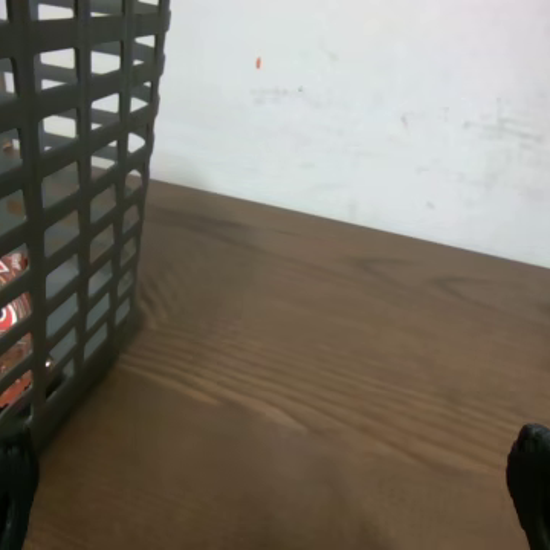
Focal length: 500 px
1. How much higher or lower than the tool line is the grey basket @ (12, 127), as seen by the wrist camera? (in cm) Use a full sentence.
In the wrist view, the vertical jog that puts the tool tip in line with the grey basket is 4.4 cm up.
2. Should the hand be moved left or right to match up with the grey basket? Tell me briefly.
Measured against the claw, the grey basket lies left.
3. Find the depth of the grey basket. (in cm) Use a full sentence.
The photo places the grey basket at a depth of 16.4 cm.
